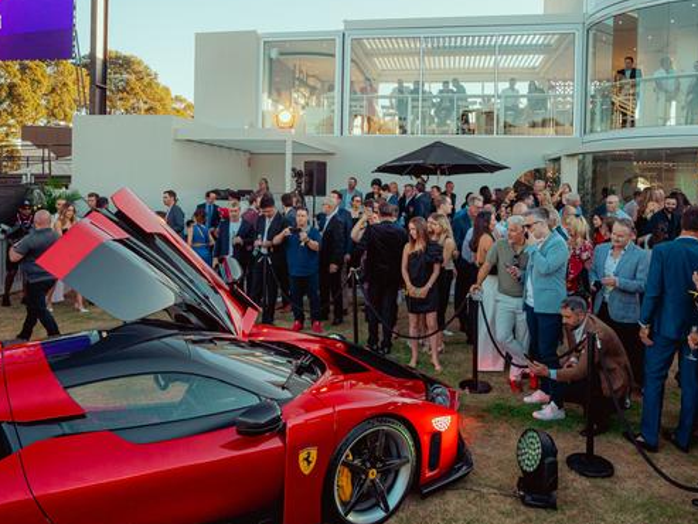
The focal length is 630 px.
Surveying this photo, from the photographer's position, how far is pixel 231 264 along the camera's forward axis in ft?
19.1

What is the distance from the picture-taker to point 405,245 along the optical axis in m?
7.50

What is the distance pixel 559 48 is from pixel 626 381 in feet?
54.5

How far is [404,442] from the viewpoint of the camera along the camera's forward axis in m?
3.99

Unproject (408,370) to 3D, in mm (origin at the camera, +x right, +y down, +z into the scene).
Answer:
(474, 865, 5058)

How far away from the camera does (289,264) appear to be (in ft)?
30.0

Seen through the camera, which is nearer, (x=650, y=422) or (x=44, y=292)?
(x=650, y=422)

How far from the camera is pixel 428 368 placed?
7368mm

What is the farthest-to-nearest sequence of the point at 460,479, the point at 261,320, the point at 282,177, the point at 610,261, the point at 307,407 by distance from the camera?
the point at 282,177
the point at 261,320
the point at 610,261
the point at 460,479
the point at 307,407

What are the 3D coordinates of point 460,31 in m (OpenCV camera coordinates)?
(3.34, -6.88, 18.84)

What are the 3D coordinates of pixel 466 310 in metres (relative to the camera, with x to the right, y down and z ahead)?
(1.70, 0.71, 9.17)

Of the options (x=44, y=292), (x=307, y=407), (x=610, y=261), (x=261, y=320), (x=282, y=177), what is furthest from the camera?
(x=282, y=177)

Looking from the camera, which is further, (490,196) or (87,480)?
(490,196)

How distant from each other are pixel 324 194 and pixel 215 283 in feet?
44.9

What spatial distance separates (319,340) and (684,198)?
27.9 ft

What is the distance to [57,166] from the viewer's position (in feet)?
88.0

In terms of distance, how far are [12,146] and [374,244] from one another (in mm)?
22552

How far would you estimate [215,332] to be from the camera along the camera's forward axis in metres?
3.89

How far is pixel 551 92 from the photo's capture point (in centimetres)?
1862

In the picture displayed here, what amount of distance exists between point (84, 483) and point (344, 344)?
9.22ft

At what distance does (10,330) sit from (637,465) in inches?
327

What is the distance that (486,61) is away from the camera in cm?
2110

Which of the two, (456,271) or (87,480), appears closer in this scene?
(87,480)
